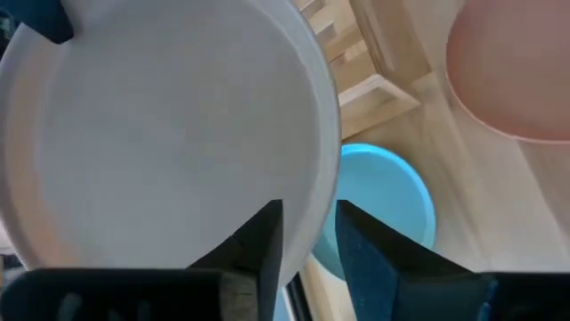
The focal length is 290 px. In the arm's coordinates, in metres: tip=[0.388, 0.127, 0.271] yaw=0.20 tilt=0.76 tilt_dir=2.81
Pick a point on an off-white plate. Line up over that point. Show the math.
Off-white plate: at (171, 112)
Going straight down, the gripper lands at: (453, 181)
Offset right in the image ~ -0.093 m
Offset up in the image ~ 0.049 m
Image right, in the arm's axes = (cos(yaw), sin(yaw)) = (cos(0.20), sin(0.20)) = (0.980, 0.199)
Image up, in the arm's axes = (-sin(yaw), cos(yaw)) = (-0.199, 0.980)
Move = offset right * image right + offset up * image up = -0.093 * (0.980, 0.199) + 0.049 * (-0.199, 0.980) = (-0.101, 0.030) m
New position = tip + move = (0.388, 0.127) + (-0.101, 0.030) = (0.287, 0.157) m
Distance to move = sqrt((-0.101)**2 + 0.030**2) = 0.105 m
Lined up to begin with (within 0.02 m)? 0.105 >= 0.02, so no
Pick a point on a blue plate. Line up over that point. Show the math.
Blue plate: at (380, 184)
Going straight down, the gripper lands at: (453, 181)
Offset right in the image ~ -0.083 m
Offset up in the image ~ -0.006 m
Image right, in the arm's axes = (cos(yaw), sin(yaw)) = (cos(0.20), sin(0.20)) = (0.980, 0.199)
Image up, in the arm's axes = (-sin(yaw), cos(yaw)) = (-0.199, 0.980)
Move = offset right * image right + offset up * image up = -0.083 * (0.980, 0.199) + (-0.006) * (-0.199, 0.980) = (-0.080, -0.022) m
New position = tip + move = (0.388, 0.127) + (-0.080, -0.022) = (0.308, 0.105) m
Distance to move = sqrt((-0.080)**2 + (-0.022)**2) = 0.083 m
Lined up to begin with (within 0.02 m)? 0.083 >= 0.02, so no
